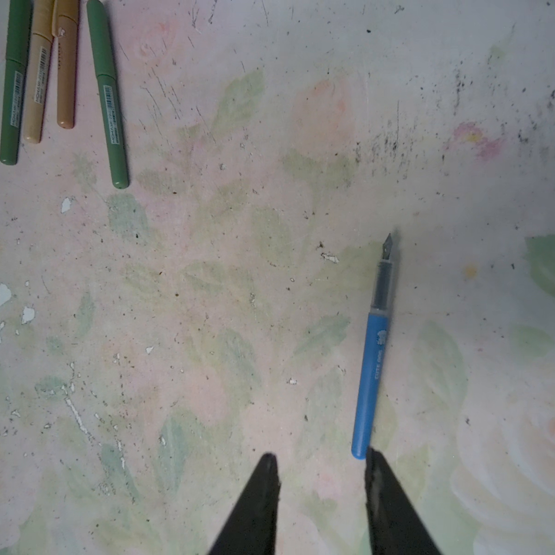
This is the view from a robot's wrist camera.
<question>If a printed copy of the photo were rotated by 180 degrees twice, where would the green pen near (98, 24) be, right or left?</question>
<answer>Left</answer>
<question>Sweeping upward from the bottom border of the picture, would the green pen near (98, 24) be reached after the blue pen near (379, 313)?</question>
<answer>Yes</answer>
<question>A person facing the same way as the camera: which side of the green pen near (98, 24) is the blue pen near (379, 313) on for them, left or right?</question>
<answer>Right</answer>
